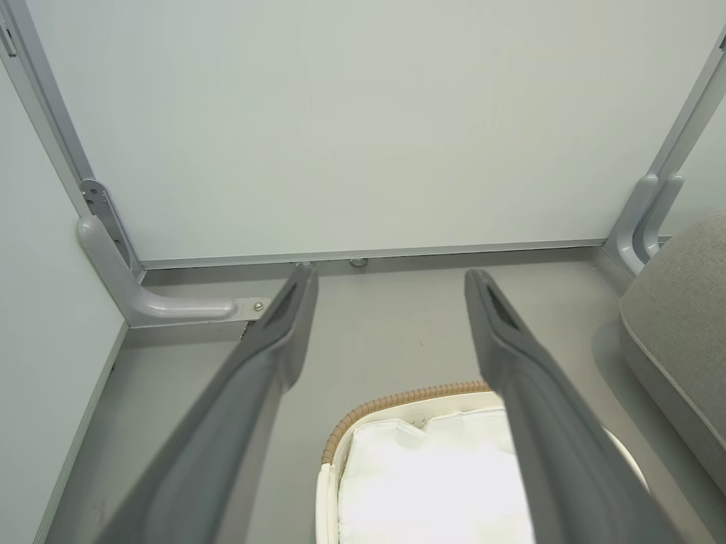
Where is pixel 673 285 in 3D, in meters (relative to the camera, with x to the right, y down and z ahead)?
(0.407, 0.018, 0.460)

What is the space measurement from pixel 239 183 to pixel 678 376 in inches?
26.29

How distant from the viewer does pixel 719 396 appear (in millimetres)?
408

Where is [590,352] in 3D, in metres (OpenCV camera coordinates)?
(0.401, 0.142, 0.636)

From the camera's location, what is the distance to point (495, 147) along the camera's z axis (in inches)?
23.03

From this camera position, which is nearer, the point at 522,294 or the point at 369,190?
the point at 369,190

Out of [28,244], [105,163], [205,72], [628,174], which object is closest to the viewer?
[28,244]

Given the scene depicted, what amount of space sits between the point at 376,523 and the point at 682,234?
53.0 cm

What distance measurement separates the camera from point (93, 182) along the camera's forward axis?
532 millimetres

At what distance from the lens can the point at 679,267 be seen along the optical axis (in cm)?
45.5

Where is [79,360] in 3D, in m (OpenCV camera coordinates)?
(-0.328, 0.102, 0.436)

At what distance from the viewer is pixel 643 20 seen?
47.9 centimetres

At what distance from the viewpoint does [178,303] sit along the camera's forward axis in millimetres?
556

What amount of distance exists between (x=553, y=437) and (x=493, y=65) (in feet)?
1.838

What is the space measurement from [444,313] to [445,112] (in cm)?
35.1

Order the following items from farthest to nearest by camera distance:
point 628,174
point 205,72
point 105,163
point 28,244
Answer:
1. point 628,174
2. point 105,163
3. point 205,72
4. point 28,244

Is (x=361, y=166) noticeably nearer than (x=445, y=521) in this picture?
No

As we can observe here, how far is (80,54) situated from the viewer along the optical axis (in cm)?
42.7

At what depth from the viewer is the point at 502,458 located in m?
0.447

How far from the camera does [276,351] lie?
83 mm

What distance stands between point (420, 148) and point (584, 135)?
28.3 cm

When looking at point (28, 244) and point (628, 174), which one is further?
point (628, 174)

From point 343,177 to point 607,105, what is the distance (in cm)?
43.8
